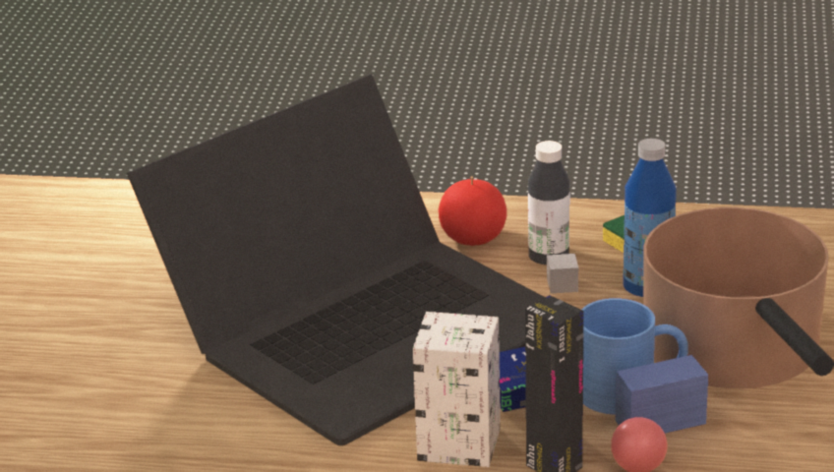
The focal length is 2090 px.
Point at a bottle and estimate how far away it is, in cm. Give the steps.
Location: (645, 208)
Endpoints: (625, 217), (670, 218)
Span in pixels = √((670 − 625)² + (218 − 217)²) = 45 px
Physical span ≈ 5.1 cm
Distance = focal length × physical span ÷ span in pixels = 2090 × 5.1 ÷ 45 = 236.9 cm
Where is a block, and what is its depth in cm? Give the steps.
Location: (664, 393)
Endpoints: (616, 407), (707, 387)
Span in pixels = √((707 − 616)² + (407 − 387)²) = 93 px
Physical span ≈ 9.7 cm
Distance = focal length × physical span ÷ span in pixels = 2090 × 9.7 ÷ 93 = 218.0 cm
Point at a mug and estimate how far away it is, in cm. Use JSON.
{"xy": [618, 346], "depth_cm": 217.6}
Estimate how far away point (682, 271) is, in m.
2.389
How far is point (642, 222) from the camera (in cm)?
237.5
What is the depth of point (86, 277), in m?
2.502
